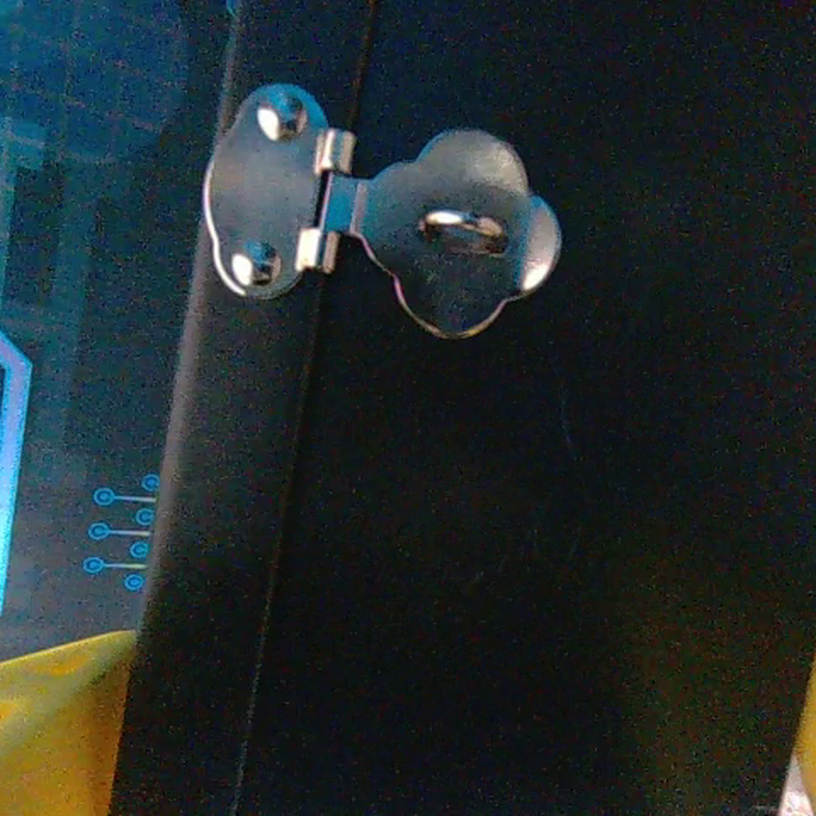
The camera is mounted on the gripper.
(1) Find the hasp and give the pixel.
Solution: (410, 230)
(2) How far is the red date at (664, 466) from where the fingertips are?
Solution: I don't see a red date.
